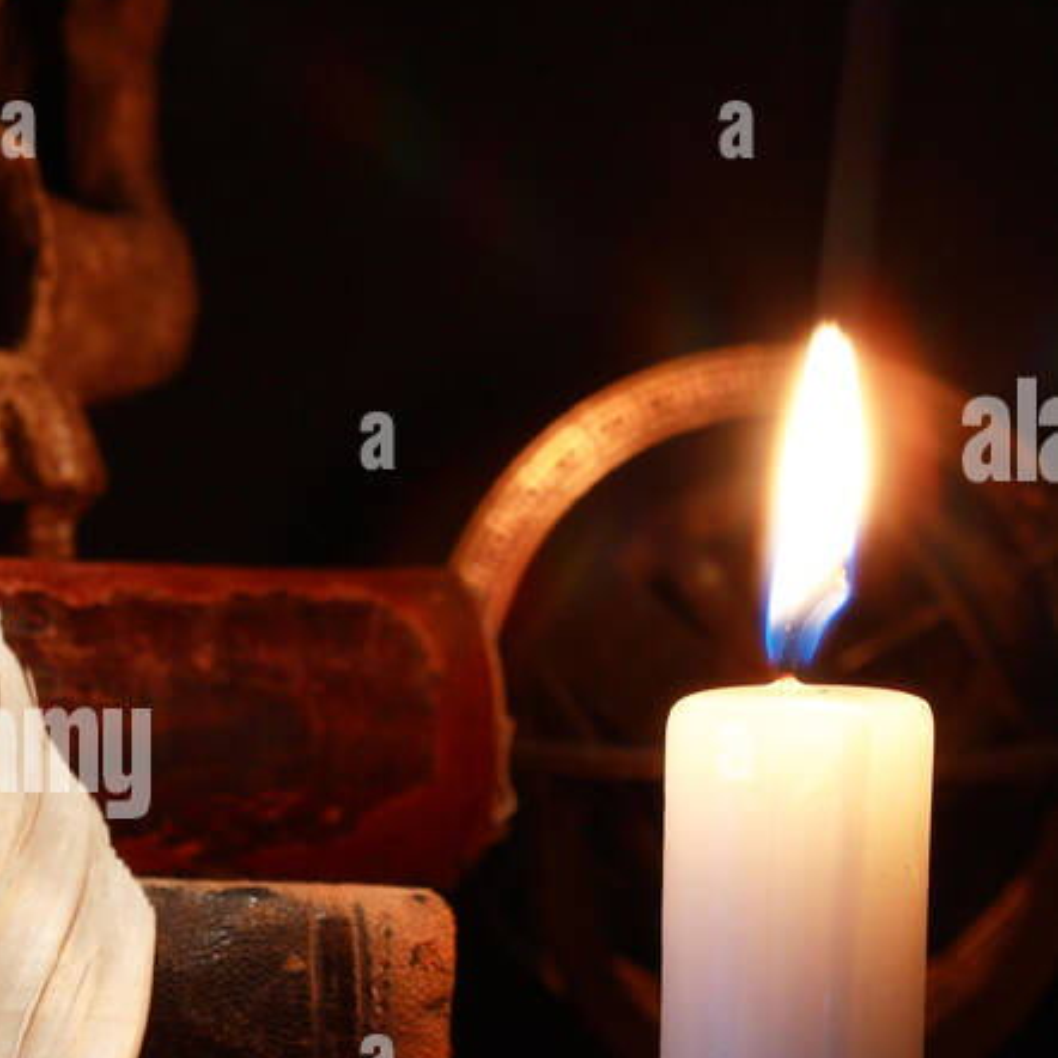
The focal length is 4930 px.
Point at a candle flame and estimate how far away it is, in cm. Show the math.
Position in the image: (817, 501)
Edge pixels: (793, 669), (838, 326)
Span in the image = sqrt((838 - 793)**2 + (669 - 326)**2) = 346 px
Physical span ~ 3.0 cm
Distance = focal length * physical span / span in the image = 4930 * 3.0 / 346 = 42.7 cm
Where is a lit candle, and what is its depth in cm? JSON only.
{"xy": [795, 877], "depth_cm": 40.7}
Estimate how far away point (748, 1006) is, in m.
0.409
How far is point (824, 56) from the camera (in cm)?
60.7
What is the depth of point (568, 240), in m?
0.616
